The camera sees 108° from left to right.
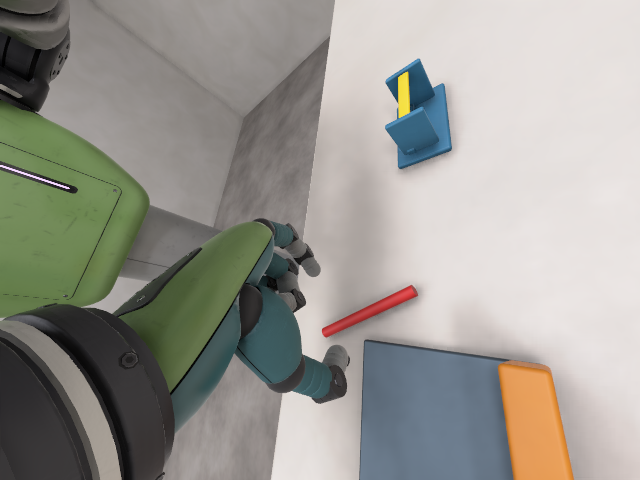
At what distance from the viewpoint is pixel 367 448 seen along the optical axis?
0.208 metres

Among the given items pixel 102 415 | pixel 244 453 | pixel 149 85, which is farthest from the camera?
pixel 149 85

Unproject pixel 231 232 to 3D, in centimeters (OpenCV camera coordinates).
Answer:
(-4.5, -0.4, 11.7)

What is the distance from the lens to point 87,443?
43 mm

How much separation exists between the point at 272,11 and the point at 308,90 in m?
0.856

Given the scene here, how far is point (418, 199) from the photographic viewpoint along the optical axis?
0.261m

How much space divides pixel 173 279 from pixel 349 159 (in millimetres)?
327

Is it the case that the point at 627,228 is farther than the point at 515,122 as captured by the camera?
No

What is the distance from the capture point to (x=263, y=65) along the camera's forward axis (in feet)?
9.569

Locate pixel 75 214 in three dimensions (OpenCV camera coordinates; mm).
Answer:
(-334, -35, 317)

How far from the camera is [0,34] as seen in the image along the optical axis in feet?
0.866

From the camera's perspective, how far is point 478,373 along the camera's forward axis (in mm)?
174

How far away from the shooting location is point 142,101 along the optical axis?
2.683 metres

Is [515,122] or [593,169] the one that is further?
[515,122]

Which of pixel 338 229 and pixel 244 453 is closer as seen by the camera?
pixel 338 229

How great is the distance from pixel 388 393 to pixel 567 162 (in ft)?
0.798

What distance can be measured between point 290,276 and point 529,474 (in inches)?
6.35

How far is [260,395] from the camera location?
1.510 m

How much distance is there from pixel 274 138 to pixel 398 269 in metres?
2.758

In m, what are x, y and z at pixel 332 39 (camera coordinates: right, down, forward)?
(0.029, -0.465, 0.538)

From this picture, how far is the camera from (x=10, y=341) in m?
0.047

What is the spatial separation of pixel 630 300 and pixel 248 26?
11.526 feet

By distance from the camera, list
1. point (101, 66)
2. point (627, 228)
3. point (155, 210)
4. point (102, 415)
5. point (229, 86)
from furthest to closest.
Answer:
point (229, 86)
point (101, 66)
point (155, 210)
point (627, 228)
point (102, 415)
